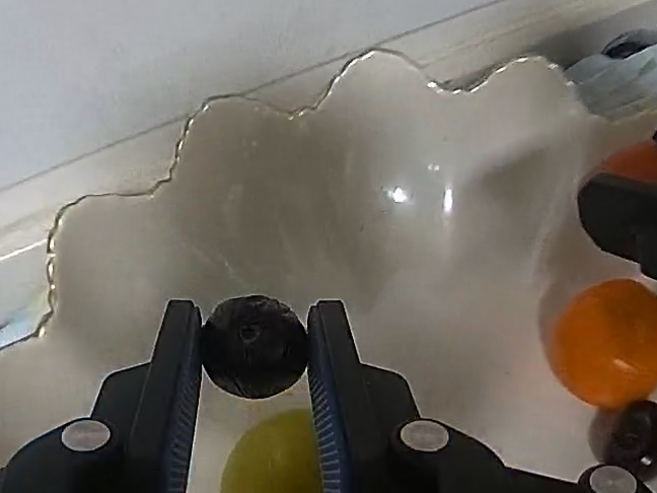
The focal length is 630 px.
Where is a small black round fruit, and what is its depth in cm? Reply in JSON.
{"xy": [258, 354], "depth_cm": 11.5}
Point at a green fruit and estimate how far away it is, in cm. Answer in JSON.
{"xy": [271, 490], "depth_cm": 14.7}
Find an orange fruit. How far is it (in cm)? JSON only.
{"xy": [615, 354], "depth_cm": 17.0}
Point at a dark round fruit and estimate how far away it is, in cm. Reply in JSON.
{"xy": [633, 433], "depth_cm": 15.9}
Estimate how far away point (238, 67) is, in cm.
22.8
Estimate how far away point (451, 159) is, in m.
0.225
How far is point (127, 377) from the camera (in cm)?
9.8
